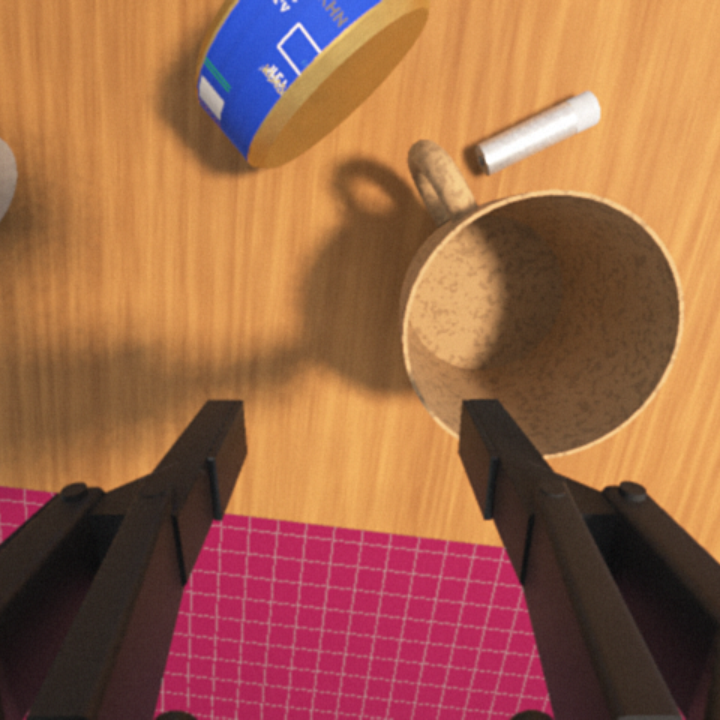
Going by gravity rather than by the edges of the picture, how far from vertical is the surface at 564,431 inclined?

1°

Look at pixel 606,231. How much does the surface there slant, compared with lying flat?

88°

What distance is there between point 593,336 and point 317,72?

15cm

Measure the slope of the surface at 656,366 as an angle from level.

90°

